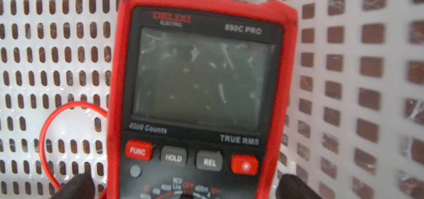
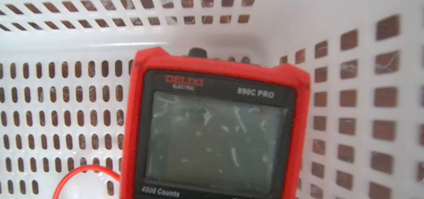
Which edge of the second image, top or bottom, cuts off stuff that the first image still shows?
bottom
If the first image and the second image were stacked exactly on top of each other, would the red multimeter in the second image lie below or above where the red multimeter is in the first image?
below
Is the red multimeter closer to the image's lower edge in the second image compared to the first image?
yes
